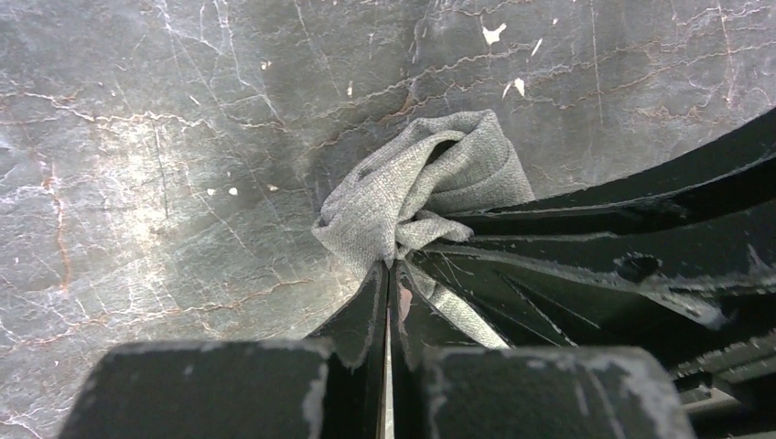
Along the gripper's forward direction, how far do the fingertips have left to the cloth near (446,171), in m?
approximately 0.020m

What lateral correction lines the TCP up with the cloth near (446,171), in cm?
2.0cm right

